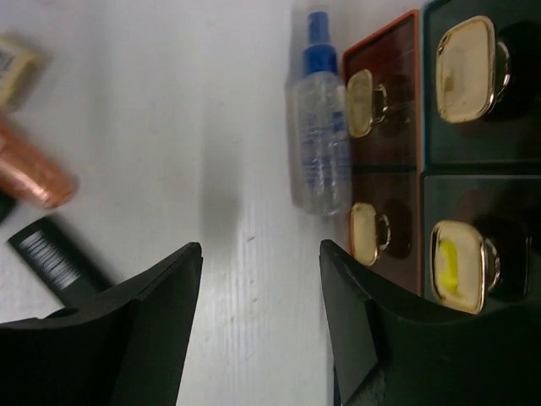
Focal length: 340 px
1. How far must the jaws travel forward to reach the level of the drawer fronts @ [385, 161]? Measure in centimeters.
6.8 cm
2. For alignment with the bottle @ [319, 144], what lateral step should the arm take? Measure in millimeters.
Right: 36 mm
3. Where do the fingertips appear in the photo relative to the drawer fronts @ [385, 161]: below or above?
Below
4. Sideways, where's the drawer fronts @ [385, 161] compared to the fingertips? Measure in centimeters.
Right: 7.3 cm
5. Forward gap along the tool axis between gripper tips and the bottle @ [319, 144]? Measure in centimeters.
8.4 cm
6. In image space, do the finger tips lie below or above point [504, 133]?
Below
